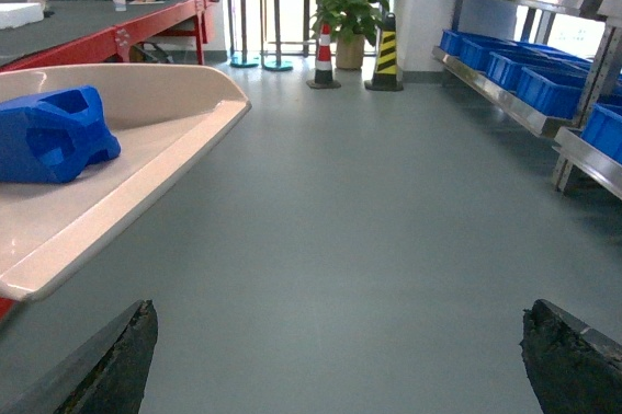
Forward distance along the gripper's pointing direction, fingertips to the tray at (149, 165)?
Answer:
14.1 centimetres
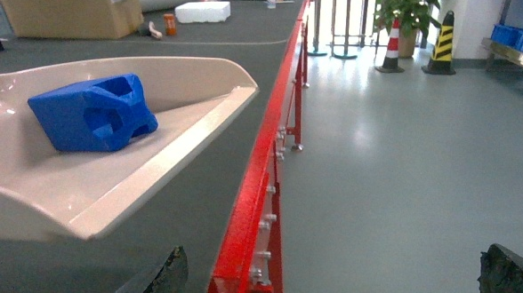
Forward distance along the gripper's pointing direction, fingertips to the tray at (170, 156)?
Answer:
12.0 centimetres
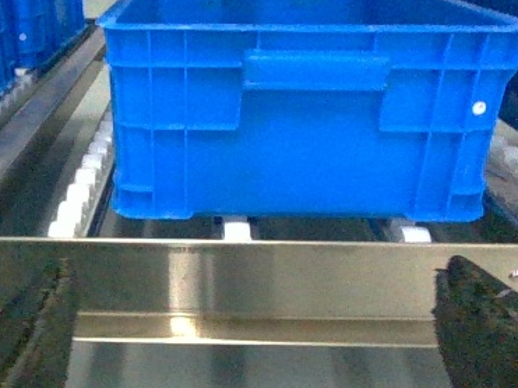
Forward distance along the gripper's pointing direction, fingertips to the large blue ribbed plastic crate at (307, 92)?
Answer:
31.7 centimetres
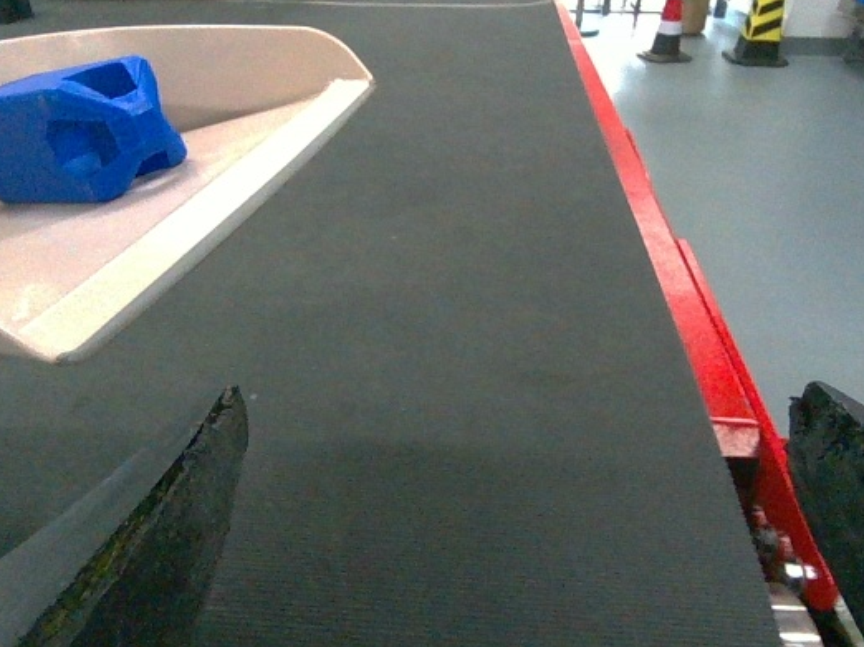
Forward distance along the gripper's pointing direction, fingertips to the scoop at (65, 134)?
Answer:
17.7 centimetres
